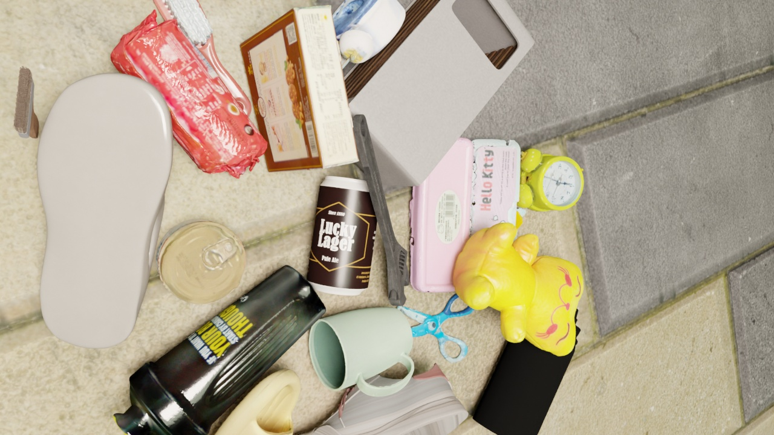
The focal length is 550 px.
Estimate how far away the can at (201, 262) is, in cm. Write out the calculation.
Edges: (157, 261), (245, 261)
Actual size parallel to the image plane ≈ 9.3 cm
Apparent size = 245 - 157 = 88 px
Distance from the camera = focal length * actual size / apparent size = 550 * 9.3 / 88 = 58.1 cm
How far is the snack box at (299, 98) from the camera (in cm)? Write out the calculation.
Edges: (294, 8), (328, 167)
Actual size parallel to the image plane ≈ 16.4 cm
Apparent size = sqrt((328 - 294)^2 + (167 - 8)^2) = 163 px
Distance from the camera = focal length * actual size / apparent size = 550 * 16.4 / 163 = 55.3 cm
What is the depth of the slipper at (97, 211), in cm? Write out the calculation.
Edges: (104, 73), (104, 348)
Actual size parallel to the image plane ≈ 26.3 cm
Apparent size = 348 - 73 = 275 px
Distance from the camera = focal length * actual size / apparent size = 550 * 26.3 / 275 = 52.6 cm
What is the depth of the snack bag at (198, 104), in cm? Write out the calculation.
Edges: (135, 28), (252, 170)
Actual size parallel to the image plane ≈ 18.1 cm
Apparent size = sqrt((252 - 135)^2 + (170 - 28)^2) = 184 px
Distance from the camera = focal length * actual size / apparent size = 550 * 18.1 / 184 = 54.1 cm
